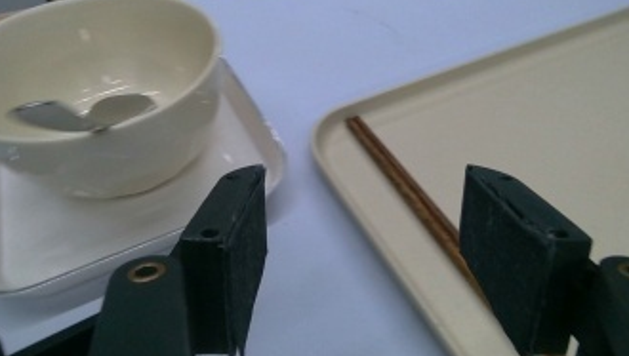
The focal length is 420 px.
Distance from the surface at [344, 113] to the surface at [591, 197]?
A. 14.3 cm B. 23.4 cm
A.
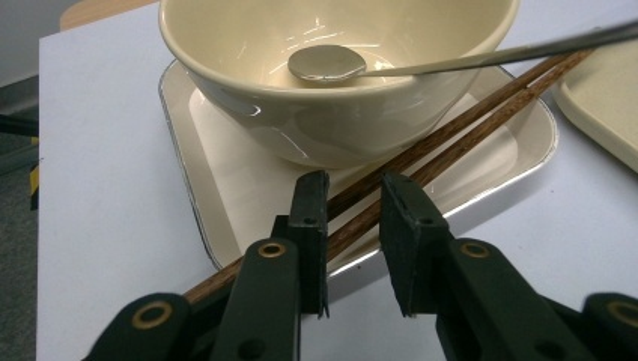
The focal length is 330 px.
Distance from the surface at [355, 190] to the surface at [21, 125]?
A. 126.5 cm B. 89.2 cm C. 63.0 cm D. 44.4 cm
A.
